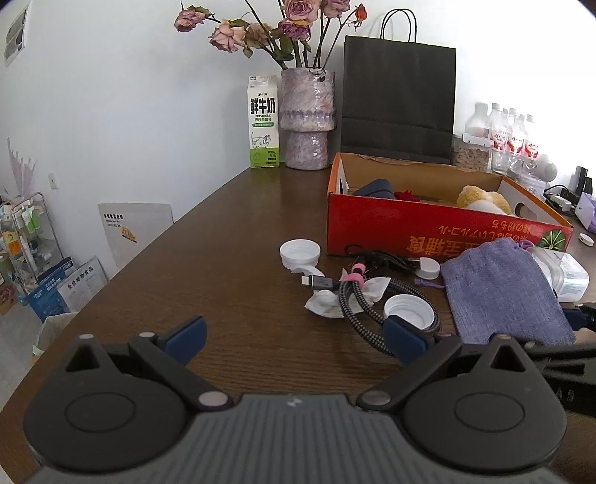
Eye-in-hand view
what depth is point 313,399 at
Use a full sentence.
The estimated depth of point 313,399 from the camera is 0.058 m.

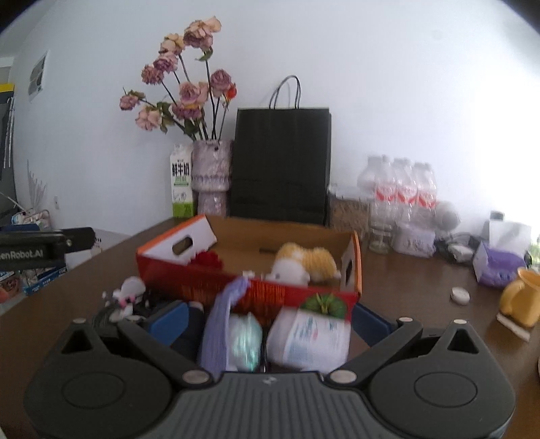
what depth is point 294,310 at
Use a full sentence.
The estimated depth of point 294,310 from the camera is 0.288 m.

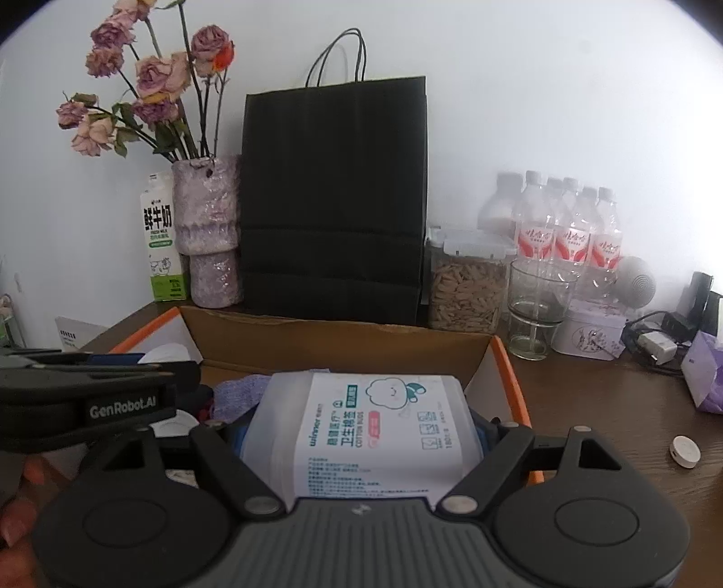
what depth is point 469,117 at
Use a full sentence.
The estimated depth of point 469,117 from the camera is 0.411 m.

